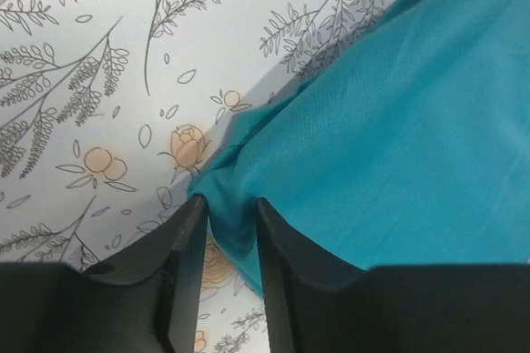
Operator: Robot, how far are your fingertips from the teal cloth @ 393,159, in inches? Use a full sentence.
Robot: The gap from the gripper tips to the teal cloth @ 393,159 is around 4.1 inches.
